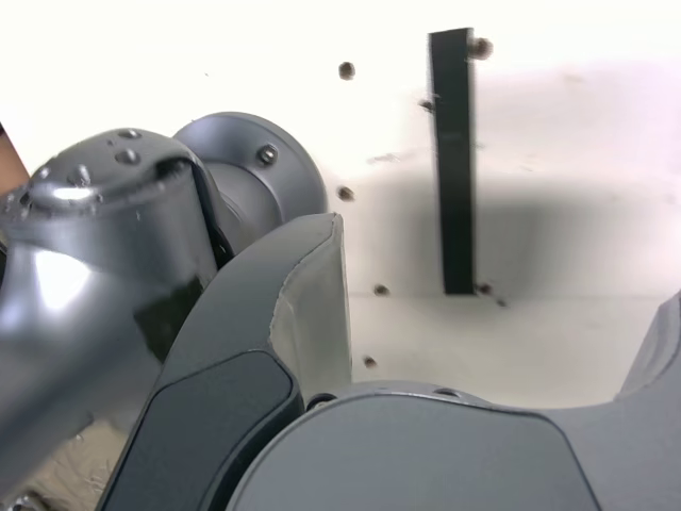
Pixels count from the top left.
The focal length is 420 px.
### Which object has the greater depth, the straight black tape strip or the white table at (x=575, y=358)?
the white table

### Quick check: width of the straight black tape strip?
roughly 0.019 m

### Length of the straight black tape strip?
roughly 0.148 m

